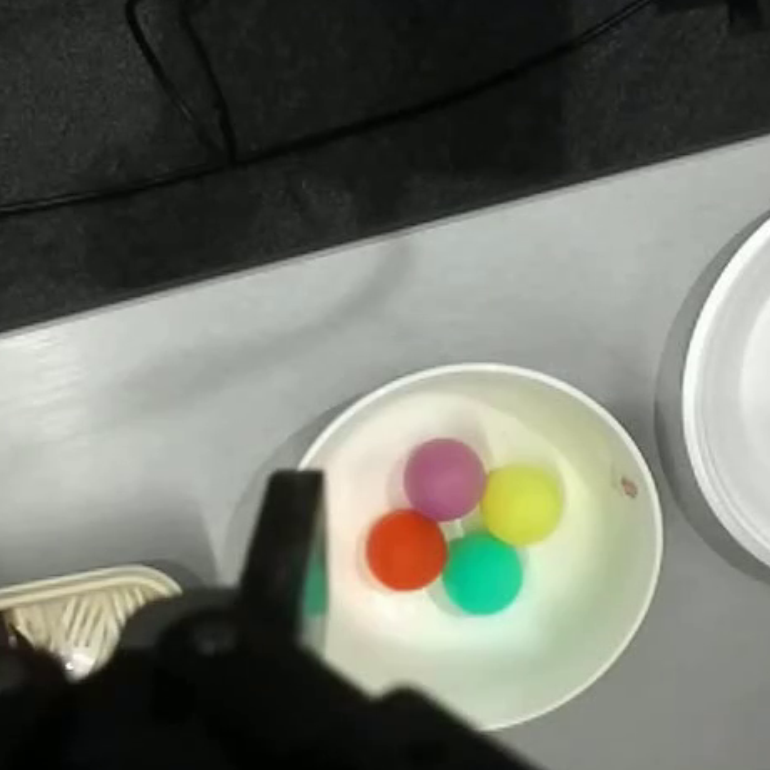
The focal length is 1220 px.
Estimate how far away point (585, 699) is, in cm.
66.1
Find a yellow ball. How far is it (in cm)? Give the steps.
Pixel: (520, 503)
Edge pixels: (521, 463), (521, 547)
Span in pixels = 547 - 463 = 84 px
Real span ≈ 4.0 cm
Depth = focal length * real span / span in pixels = 1220 * 4.0 / 84 = 58.1 cm
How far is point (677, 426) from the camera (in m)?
0.625
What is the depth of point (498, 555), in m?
0.603
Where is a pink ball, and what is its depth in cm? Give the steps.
Pixel: (443, 480)
Edge pixels: (401, 480), (485, 480)
Span in pixels = 485 - 401 = 84 px
Real span ≈ 4.1 cm
Depth = focal length * real span / span in pixels = 1220 * 4.1 / 84 = 59.5 cm
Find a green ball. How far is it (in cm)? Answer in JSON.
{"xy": [481, 573], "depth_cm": 60.3}
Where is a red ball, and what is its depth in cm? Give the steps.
Pixel: (405, 548)
Edge pixels: (364, 551), (446, 551)
Span in pixels = 446 - 364 = 82 px
Real span ≈ 4.1 cm
Depth = focal length * real span / span in pixels = 1220 * 4.1 / 82 = 61.0 cm
